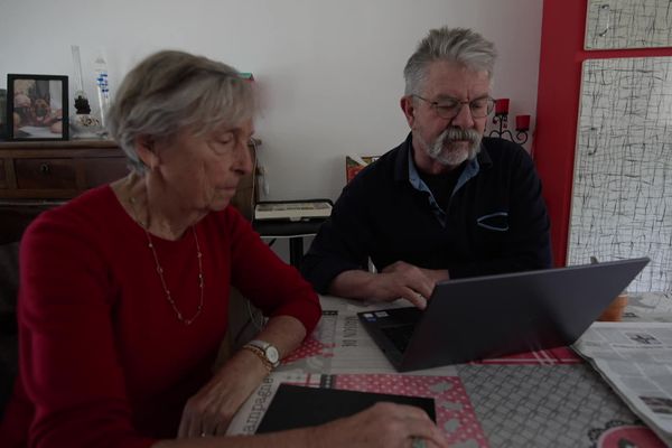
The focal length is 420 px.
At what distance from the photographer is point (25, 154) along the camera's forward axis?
2.08 m

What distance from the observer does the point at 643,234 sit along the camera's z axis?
227cm

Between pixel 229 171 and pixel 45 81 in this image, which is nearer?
pixel 229 171

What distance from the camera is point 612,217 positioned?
2262 millimetres

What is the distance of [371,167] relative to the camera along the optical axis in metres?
1.38

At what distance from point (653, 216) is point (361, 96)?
1.75 metres

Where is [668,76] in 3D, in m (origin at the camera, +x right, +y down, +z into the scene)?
(1.67, -0.74, 2.11)

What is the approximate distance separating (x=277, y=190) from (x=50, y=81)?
54.4 inches

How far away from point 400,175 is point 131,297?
0.83m

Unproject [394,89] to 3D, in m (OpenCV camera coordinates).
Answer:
(0.36, -0.83, 2.58)

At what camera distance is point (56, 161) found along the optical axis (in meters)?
2.08

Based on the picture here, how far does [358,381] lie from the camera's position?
69 cm

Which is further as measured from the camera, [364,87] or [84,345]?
[364,87]

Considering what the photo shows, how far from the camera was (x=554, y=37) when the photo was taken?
235 centimetres

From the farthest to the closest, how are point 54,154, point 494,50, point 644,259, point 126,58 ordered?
point 126,58
point 54,154
point 494,50
point 644,259

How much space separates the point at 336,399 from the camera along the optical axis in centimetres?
63

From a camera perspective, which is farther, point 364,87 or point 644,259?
point 364,87

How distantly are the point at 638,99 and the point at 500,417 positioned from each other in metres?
2.22

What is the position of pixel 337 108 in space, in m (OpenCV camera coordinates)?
(0.01, -0.72, 2.61)

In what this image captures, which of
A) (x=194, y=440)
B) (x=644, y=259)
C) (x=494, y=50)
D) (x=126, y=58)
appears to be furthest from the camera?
(x=126, y=58)

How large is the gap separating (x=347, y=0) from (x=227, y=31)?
2.42ft

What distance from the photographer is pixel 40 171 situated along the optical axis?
209cm

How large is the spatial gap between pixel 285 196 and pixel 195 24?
1.16m
